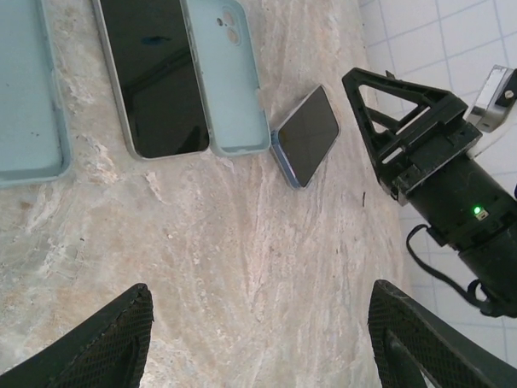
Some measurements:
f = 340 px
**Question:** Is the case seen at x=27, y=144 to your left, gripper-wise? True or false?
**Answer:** true

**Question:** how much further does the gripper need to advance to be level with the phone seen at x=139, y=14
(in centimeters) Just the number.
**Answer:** 19.7

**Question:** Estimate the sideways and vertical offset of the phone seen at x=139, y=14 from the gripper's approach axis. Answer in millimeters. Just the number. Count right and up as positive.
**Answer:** [-86, 72]

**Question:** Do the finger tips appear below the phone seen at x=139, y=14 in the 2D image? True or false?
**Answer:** true

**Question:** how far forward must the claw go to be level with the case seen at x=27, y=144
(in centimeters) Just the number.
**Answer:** 9.8

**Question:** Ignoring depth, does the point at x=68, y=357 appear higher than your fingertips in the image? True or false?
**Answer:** false

